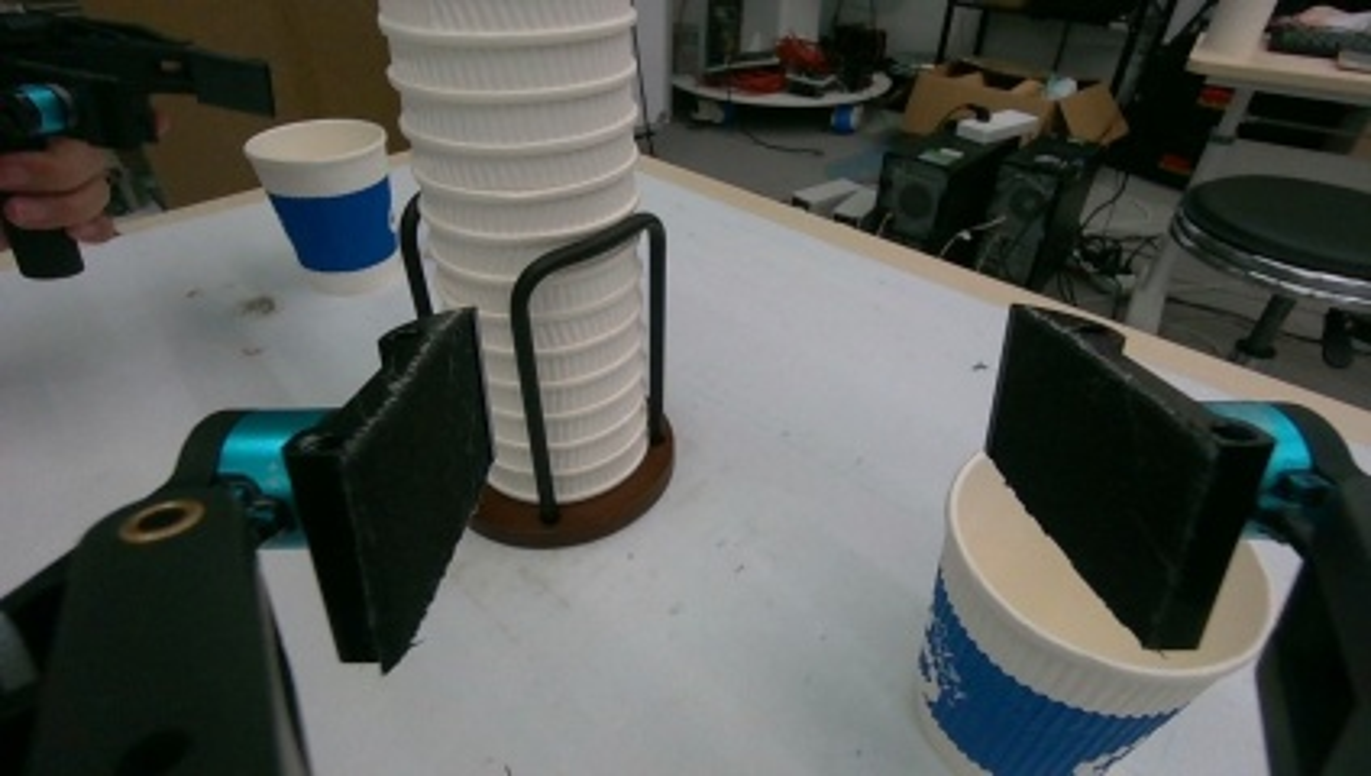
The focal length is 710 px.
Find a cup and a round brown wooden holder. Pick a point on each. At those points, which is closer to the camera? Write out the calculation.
Cup: pixel (321, 166), depth ≈ 40.5 cm
Round brown wooden holder: pixel (506, 522), depth ≈ 28.6 cm
Depths: 28.6 < 40.5
Answer: round brown wooden holder
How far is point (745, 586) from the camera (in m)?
0.276
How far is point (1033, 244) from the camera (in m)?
1.663
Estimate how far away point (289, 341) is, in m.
0.413
